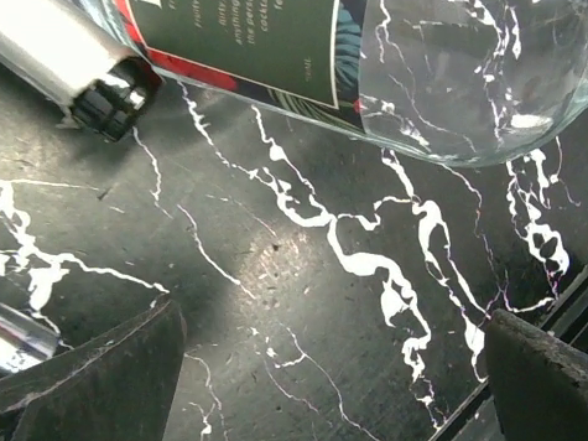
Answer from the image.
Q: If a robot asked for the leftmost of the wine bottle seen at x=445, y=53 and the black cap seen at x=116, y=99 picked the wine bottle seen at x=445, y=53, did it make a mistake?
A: Yes
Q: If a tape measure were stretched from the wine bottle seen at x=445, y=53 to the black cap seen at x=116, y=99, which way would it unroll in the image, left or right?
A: Left
